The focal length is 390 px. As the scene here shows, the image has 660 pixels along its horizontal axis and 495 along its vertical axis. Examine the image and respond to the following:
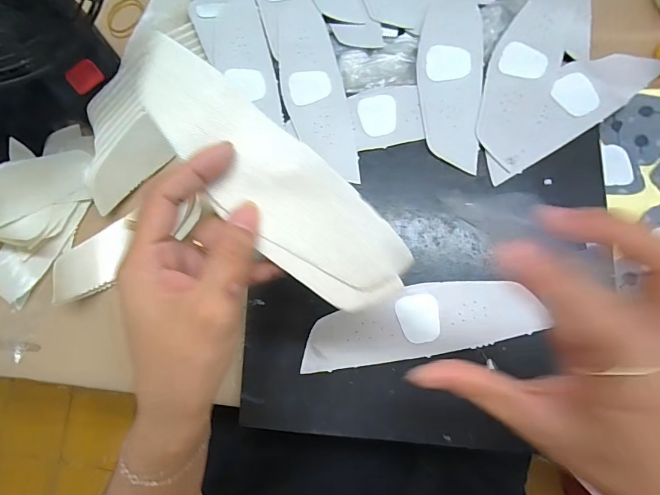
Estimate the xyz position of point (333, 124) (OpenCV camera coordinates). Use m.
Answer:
(0.002, -0.114, 0.361)

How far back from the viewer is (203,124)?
0.20 m

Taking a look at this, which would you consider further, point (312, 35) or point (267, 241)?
point (312, 35)

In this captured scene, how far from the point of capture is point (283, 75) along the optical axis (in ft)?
1.21

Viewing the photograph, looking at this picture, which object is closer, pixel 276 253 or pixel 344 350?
pixel 276 253

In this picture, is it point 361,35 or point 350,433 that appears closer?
point 350,433

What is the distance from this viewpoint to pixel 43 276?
359 mm

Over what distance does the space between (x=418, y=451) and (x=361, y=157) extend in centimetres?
30.1

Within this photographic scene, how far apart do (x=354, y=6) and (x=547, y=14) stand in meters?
0.18

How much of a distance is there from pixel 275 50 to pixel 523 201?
264mm

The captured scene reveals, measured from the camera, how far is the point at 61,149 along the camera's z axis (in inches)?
15.28

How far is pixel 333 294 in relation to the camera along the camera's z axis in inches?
8.36

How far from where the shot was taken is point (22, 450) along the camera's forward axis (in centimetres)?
103.7

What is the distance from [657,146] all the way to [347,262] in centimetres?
33.8

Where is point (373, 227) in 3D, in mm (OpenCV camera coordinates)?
(22, -11, 213)

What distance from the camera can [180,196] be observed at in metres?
0.18

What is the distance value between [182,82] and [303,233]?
0.330ft

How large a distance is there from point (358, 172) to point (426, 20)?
16.8 cm

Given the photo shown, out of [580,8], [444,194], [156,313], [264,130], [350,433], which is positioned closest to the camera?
[156,313]

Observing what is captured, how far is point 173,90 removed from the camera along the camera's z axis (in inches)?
7.58

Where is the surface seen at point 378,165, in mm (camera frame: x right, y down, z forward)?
(42, -74, 357)

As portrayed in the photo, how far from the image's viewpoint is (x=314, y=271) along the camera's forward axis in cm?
20.7

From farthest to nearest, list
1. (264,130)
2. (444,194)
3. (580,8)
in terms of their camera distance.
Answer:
(580,8)
(444,194)
(264,130)
